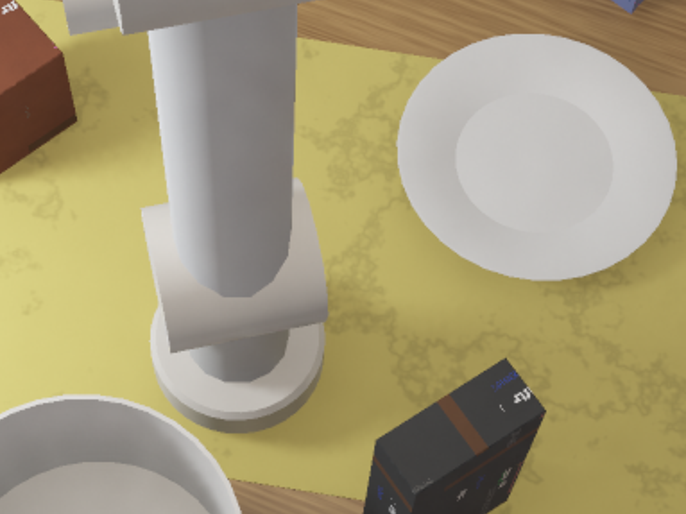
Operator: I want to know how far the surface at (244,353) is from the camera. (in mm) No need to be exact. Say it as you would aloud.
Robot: one thousand fifty-two millimetres
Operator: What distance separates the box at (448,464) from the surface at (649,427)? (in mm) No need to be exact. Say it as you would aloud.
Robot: two hundred fifty millimetres
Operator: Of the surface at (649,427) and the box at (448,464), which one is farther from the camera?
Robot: the surface at (649,427)
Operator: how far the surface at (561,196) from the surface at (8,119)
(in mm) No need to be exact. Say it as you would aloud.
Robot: three hundred ninety-four millimetres
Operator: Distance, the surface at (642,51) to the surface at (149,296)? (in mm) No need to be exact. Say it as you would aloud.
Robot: four hundred sixteen millimetres
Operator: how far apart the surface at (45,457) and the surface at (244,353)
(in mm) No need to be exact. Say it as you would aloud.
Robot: one hundred fifty millimetres
